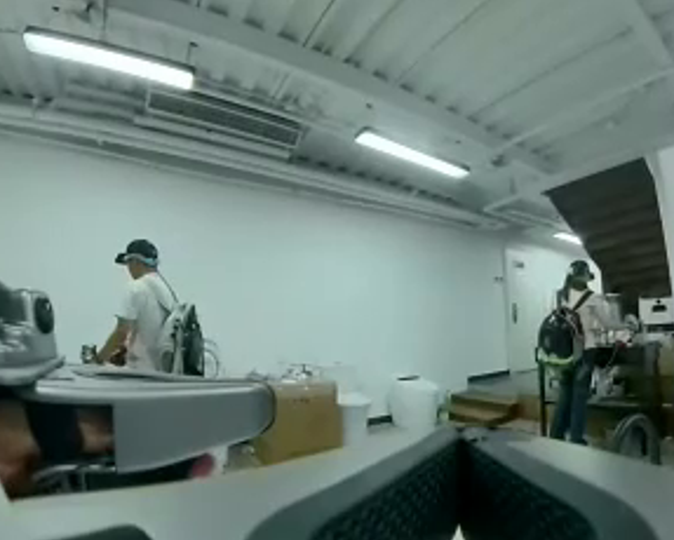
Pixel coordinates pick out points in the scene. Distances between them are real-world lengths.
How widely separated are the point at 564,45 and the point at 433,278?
3.22 meters

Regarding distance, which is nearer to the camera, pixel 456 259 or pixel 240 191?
pixel 240 191

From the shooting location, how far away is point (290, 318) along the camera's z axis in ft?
12.38

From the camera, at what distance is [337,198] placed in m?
4.16

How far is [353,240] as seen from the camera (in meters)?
4.20

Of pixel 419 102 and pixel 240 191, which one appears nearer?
pixel 419 102

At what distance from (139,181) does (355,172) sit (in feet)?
7.55

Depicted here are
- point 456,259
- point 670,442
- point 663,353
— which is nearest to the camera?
point 670,442

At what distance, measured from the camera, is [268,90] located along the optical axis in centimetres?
285.2

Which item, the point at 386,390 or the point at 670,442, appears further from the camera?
the point at 386,390

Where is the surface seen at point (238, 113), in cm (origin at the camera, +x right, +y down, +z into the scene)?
(-85.5, -125.5, 290.1)

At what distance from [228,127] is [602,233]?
447.8cm

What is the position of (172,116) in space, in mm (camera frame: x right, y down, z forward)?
(-1383, -1204, 2833)

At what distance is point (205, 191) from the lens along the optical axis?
364.4cm

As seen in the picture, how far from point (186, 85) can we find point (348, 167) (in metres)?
2.18

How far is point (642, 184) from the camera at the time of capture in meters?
2.96

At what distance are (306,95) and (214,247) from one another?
1685 mm

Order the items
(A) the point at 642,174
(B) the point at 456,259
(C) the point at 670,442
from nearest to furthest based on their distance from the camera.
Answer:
1. (C) the point at 670,442
2. (A) the point at 642,174
3. (B) the point at 456,259

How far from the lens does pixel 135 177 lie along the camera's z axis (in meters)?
3.40

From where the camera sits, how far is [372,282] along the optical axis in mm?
4208

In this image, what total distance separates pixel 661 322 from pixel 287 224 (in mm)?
4247

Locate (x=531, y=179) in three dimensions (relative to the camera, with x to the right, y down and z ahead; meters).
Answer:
(2.298, -1.117, 3.770)

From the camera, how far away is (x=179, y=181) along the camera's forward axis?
356.5cm
